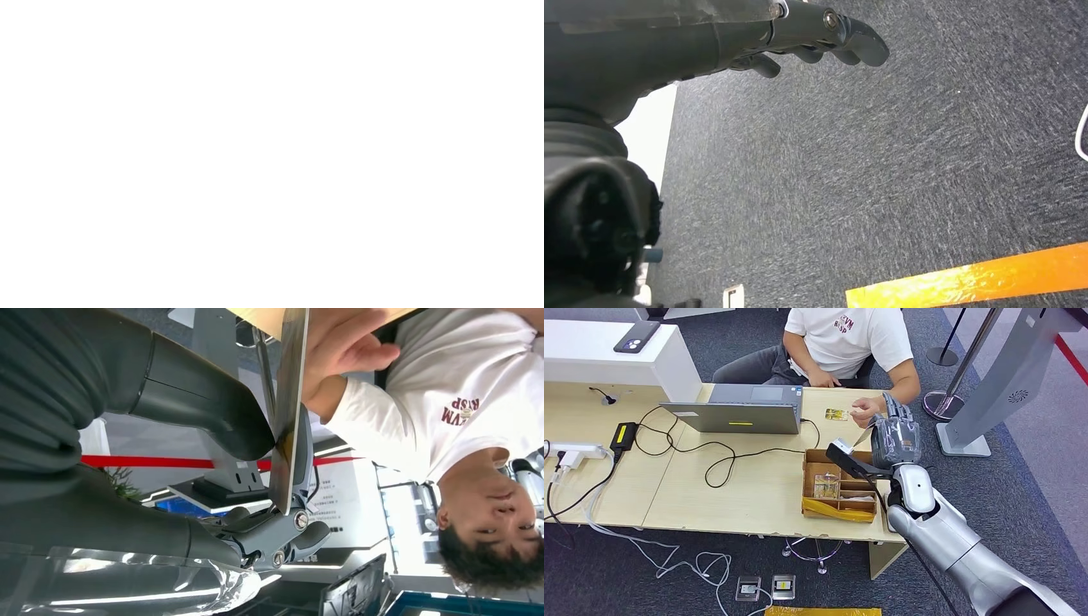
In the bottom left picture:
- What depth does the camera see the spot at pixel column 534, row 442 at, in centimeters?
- It's roughly 71.0 cm from the lens.
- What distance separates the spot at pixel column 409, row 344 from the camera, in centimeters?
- It's about 73.7 cm away.
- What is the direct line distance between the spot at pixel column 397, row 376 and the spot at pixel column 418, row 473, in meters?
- It comes to 0.265 m.
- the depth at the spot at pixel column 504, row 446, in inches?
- Its depth is about 27.7 in.
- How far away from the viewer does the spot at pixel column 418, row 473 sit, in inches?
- Approximately 30.2 in.
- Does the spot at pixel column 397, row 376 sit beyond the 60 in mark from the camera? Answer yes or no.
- no
